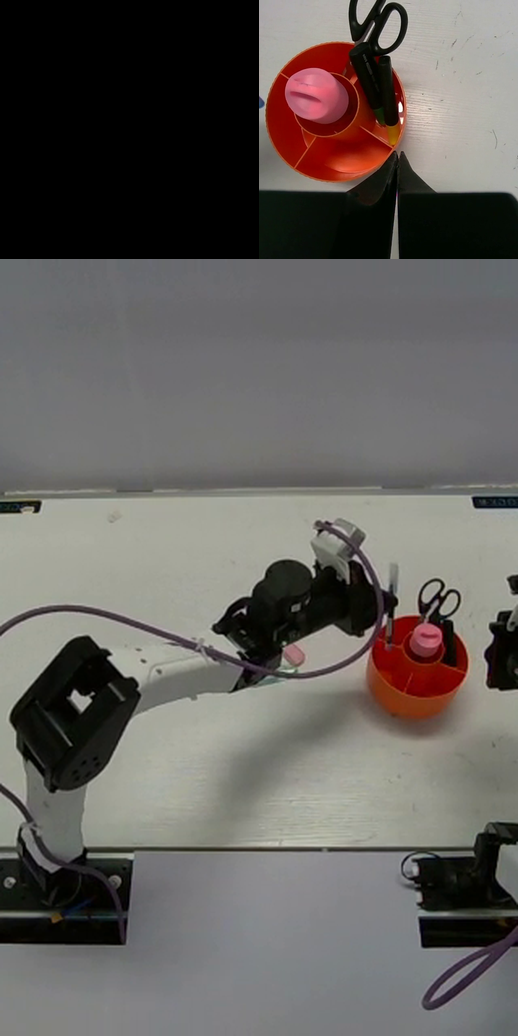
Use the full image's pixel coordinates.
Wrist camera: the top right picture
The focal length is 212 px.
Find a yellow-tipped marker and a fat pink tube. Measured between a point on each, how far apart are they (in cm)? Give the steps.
Yellow-tipped marker: pixel (389, 94), depth ≈ 22.3 cm
Fat pink tube: pixel (317, 95), depth ≈ 15.5 cm
Offset in the image plane ≈ 4.9 cm
Depth offset = 22.3 − 15.5 = 6.8 cm
Total distance = √(offset in the image plane² + depth offset²) = √(4.9² + 6.8²) = 8.4 cm
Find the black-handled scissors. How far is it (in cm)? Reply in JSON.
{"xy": [377, 18], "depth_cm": 19.7}
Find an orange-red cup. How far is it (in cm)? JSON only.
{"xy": [284, 137], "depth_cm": 23.4}
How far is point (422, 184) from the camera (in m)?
0.091
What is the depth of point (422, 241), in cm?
2.9
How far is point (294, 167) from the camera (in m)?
0.212
